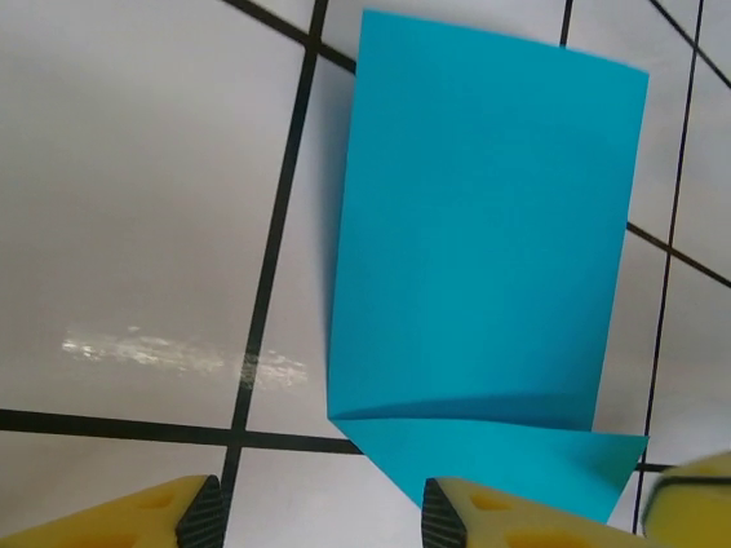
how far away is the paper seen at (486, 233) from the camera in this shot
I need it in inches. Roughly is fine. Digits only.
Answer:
6
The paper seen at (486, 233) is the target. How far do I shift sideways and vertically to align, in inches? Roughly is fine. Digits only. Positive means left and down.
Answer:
(-2, -1)
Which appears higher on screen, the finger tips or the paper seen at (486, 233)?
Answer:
the paper seen at (486, 233)
